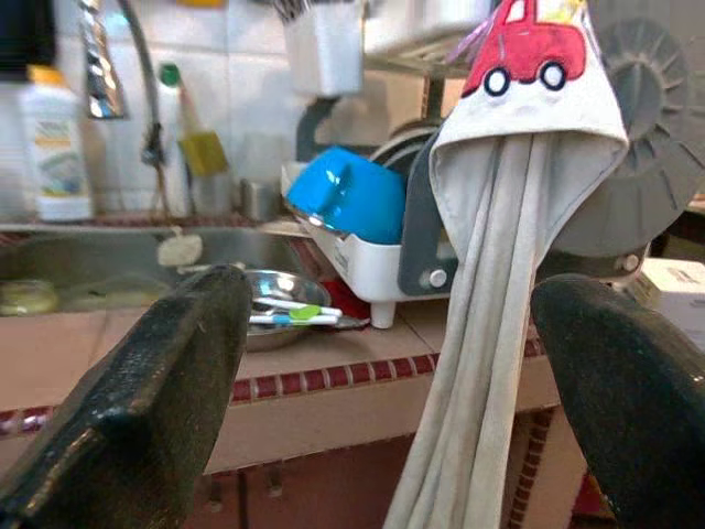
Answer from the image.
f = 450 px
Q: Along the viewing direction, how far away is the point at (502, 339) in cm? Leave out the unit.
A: 36.2
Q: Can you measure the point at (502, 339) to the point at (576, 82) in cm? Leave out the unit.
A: 19.8
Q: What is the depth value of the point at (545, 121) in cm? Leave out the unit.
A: 30.2
